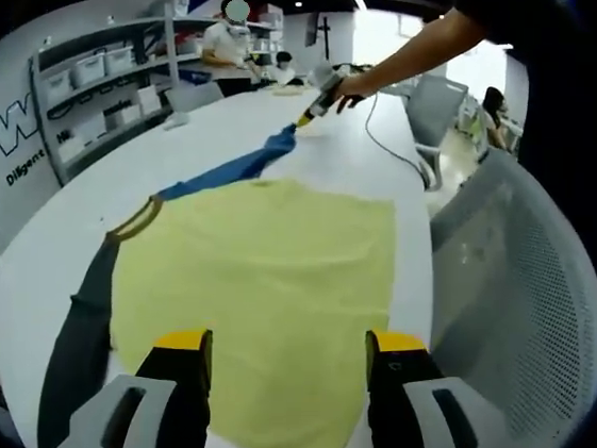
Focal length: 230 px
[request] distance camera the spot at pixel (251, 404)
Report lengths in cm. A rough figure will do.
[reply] 14cm
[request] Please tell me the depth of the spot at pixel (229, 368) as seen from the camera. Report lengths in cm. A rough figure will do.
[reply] 17cm
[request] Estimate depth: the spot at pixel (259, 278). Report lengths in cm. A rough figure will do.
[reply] 24cm
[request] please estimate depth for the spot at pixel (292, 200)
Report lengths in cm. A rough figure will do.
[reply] 36cm
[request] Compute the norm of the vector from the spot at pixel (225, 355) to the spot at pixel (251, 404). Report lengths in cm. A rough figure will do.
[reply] 5cm
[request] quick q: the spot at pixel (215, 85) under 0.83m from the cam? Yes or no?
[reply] no
